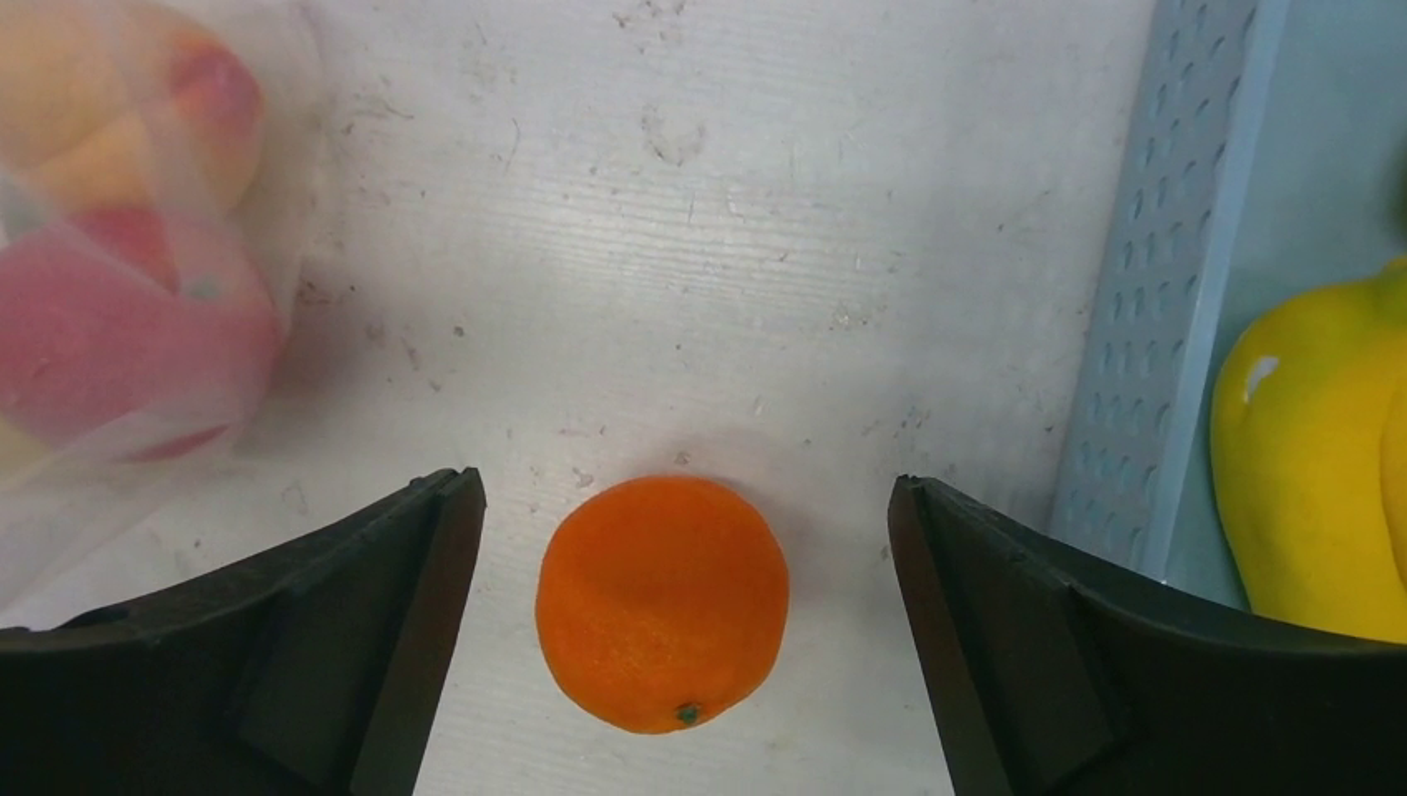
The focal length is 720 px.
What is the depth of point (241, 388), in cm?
22.2
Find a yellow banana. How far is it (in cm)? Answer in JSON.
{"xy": [1306, 397], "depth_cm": 18.3}
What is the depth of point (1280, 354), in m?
0.18
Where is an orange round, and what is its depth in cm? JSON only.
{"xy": [661, 584], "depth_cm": 19.3}
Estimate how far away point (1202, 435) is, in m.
0.23
